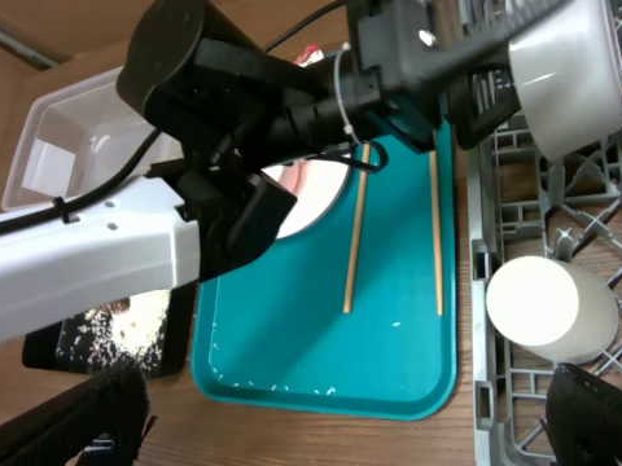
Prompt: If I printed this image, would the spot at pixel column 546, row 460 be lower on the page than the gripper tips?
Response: Yes.

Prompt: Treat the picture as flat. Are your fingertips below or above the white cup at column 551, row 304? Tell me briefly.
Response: The fingertips appear below the white cup at column 551, row 304 in the picture.

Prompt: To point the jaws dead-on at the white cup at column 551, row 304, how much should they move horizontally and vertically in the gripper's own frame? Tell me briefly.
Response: The gripper should go 12.6cm right and 7.7cm down.

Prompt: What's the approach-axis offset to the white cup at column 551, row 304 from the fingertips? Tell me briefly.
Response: 14.4cm or so.

